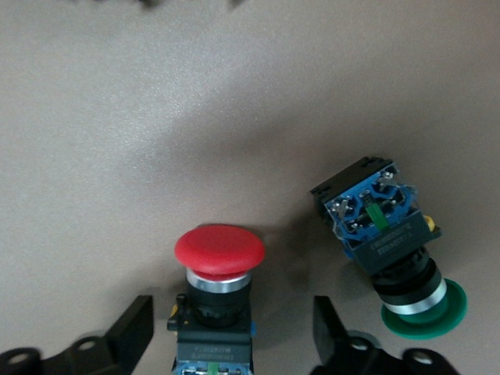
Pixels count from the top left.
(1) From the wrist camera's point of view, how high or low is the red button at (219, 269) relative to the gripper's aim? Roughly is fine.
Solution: up: 3 cm
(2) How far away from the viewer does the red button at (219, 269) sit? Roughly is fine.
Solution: 12 cm
